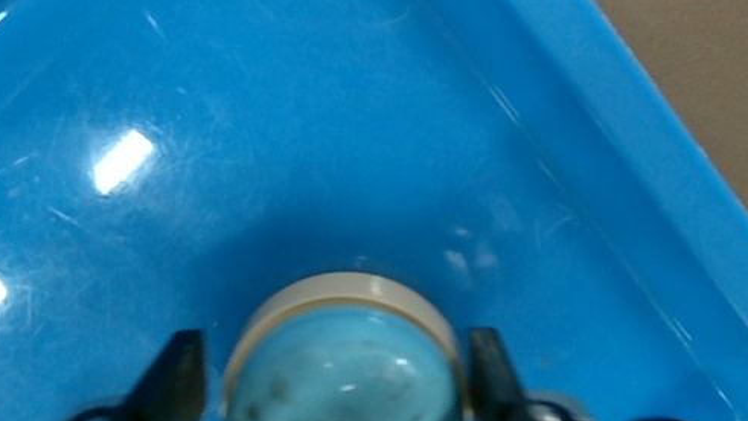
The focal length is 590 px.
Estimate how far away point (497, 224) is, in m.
0.154
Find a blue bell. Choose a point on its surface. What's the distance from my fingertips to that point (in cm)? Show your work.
Where the fingertips would meet: at (334, 350), depth ≈ 16.4 cm
Blue bell: at (345, 397), depth ≈ 12.0 cm
Forward = object depth - fingertip depth = 12.0 - 16.4 = -4.4 cm
Right of the fingertips ≈ 0.5 cm
Down from the fingertips ≈ -0.6 cm
Straight-line distance = √(forward² + right² + down²) = √((-4.4)² + 0.5² + (-0.6)²) = 4.5 cm
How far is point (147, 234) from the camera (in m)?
0.154
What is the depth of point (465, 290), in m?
0.157
